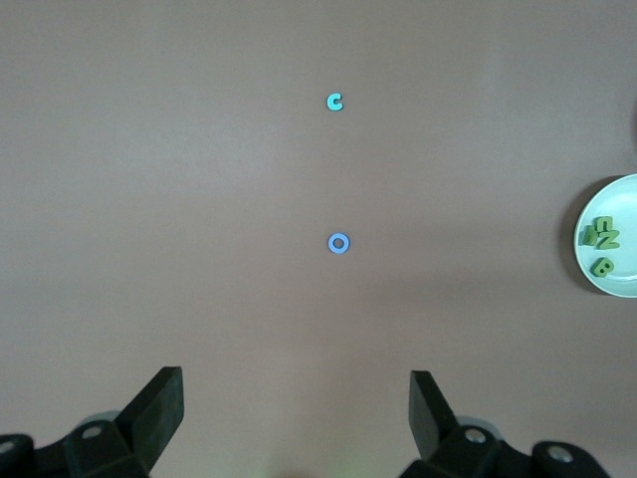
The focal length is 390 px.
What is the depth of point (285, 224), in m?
0.63
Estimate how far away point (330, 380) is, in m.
0.67
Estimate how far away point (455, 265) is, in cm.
63.4
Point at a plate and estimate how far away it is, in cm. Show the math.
Pixel: (607, 259)
Opposite edges: (605, 186), (605, 291)
Size in the image = 291 - 186 = 105 px
True size ≈ 16.7 cm
Depth = focal length × true size / size in the image = 390 × 16.7 / 105 = 62.0 cm
